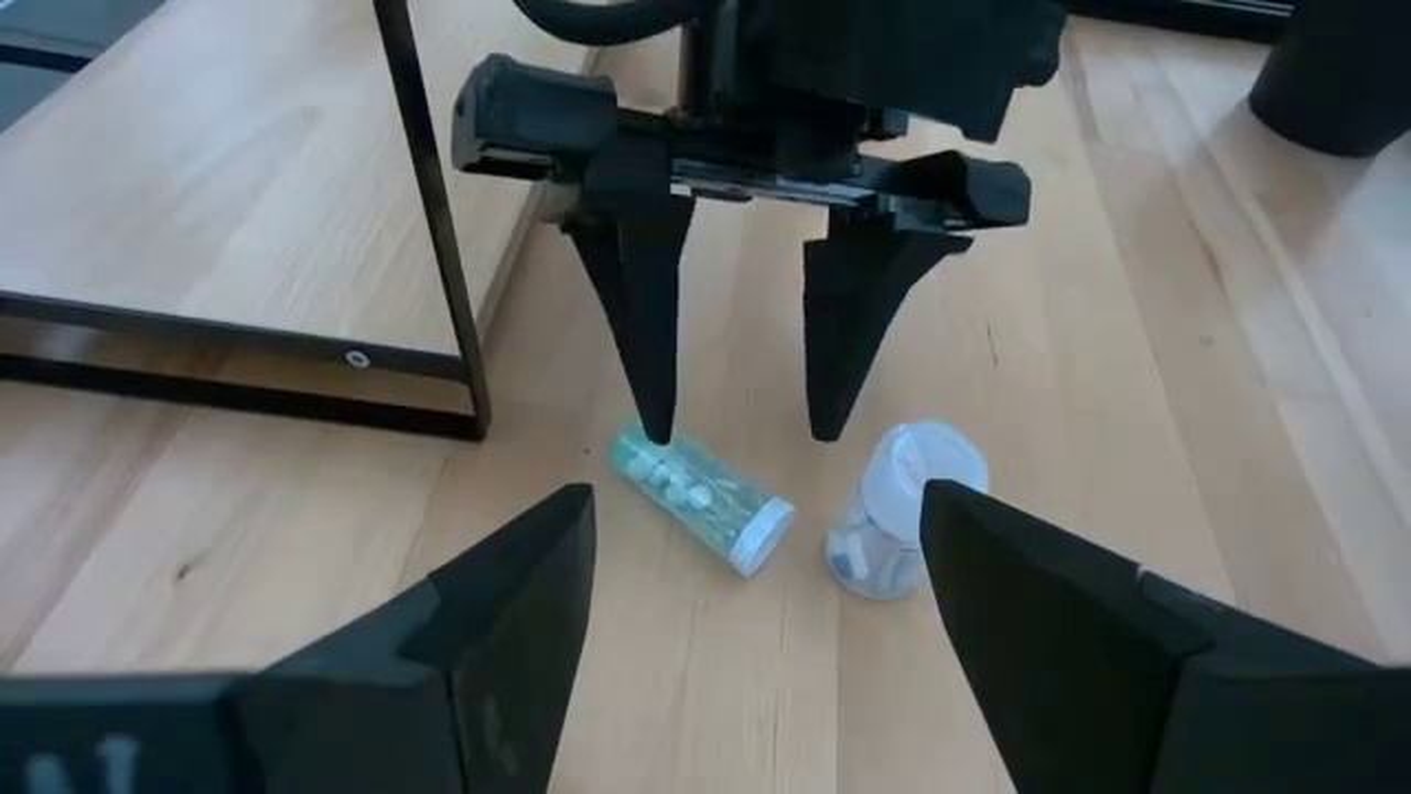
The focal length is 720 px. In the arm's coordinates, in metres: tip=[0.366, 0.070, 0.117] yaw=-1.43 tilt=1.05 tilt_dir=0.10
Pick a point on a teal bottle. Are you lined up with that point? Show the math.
Teal bottle: at (704, 497)
Where the gripper would land if lowered vertically: (710, 735)
Offset right in the picture ≈ -0.004 m
Offset up in the picture ≈ 0.069 m
Picture right, in the arm's axes = (cos(yaw), sin(yaw)) = (cos(-1.43), sin(-1.43)) = (0.140, -0.990)
Picture up, in the arm's axes = (-sin(yaw), cos(yaw)) = (0.990, 0.140)
Move = offset right × picture right + offset up × picture up = -0.004 × (0.140, -0.990) + 0.069 × (0.990, 0.140) = (0.068, 0.014) m
New position = tip + move = (0.366, 0.070) + (0.068, 0.014) = (0.434, 0.084) m
Distance to move = √(0.068² + 0.014²) = 0.069 m
Lined up (within 0.02 m)? 0.069 ≥ 0.02, so no
